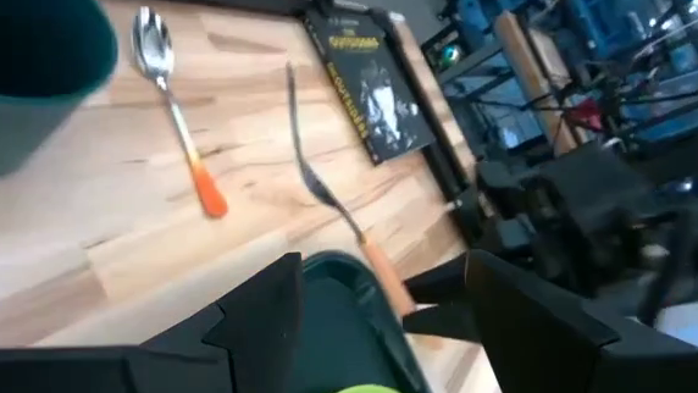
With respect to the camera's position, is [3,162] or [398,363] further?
[398,363]

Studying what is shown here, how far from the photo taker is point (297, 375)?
0.31 meters

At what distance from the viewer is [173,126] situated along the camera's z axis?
311 mm

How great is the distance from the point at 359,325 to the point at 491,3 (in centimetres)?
410.1

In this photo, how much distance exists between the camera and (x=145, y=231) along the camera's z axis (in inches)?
10.46

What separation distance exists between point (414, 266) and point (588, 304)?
0.41 m

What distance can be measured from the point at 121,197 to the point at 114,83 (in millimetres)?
89

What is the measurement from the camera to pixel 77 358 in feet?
0.12

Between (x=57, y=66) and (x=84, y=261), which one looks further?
(x=84, y=261)

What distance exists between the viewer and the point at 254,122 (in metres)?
0.38

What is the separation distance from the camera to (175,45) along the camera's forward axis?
0.34 metres

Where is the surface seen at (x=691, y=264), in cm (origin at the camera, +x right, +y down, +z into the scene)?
(18.4, 3.6, 21.0)

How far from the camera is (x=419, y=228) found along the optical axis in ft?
1.71

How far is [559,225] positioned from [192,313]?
9.45 inches

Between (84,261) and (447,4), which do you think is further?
(447,4)

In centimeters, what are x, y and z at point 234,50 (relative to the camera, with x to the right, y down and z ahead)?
(-11.4, -14.5, 39.4)

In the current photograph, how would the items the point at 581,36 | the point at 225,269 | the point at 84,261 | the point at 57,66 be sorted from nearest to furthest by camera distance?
the point at 57,66 → the point at 84,261 → the point at 225,269 → the point at 581,36

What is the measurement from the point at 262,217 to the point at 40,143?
0.17m

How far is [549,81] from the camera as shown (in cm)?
169.1

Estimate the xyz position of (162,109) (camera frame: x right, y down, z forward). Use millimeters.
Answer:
(-146, -68, 310)

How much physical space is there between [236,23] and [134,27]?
0.13 m

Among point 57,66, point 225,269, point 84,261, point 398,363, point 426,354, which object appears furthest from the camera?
point 426,354

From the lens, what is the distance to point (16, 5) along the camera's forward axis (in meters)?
0.18
